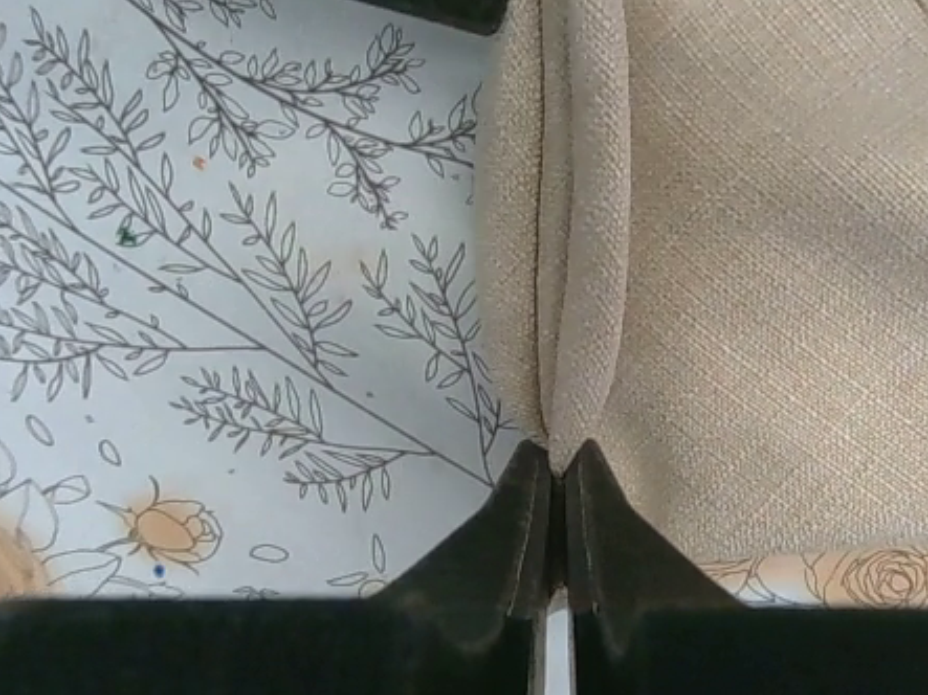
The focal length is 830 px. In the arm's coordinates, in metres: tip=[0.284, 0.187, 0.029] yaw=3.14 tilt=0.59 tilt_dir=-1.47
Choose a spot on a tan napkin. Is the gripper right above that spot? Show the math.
Tan napkin: at (857, 174)
Where the gripper would land: (567, 428)
Gap right in the picture ≈ 0.049 m
Gap up in the picture ≈ 0.050 m
Picture right, in the arm's axes = (cos(yaw), sin(yaw)) = (cos(3.14), sin(3.14)) = (-1.000, 0.002)
Picture up, in the arm's axes = (-sin(yaw), cos(yaw)) = (-0.002, -1.000)
Move = gap right * picture right + gap up * picture up = 0.049 * (-1.000, 0.002) + 0.050 * (-0.002, -1.000) = (-0.049, -0.050) m
Goal = tip + move = (0.284, 0.187) + (-0.049, -0.050) = (0.235, 0.137) m
Distance to move = sqrt((-0.049)^2 + (-0.050)^2) = 0.070 m
Lined up (within 0.02 m)? 0.070 >= 0.02, so no
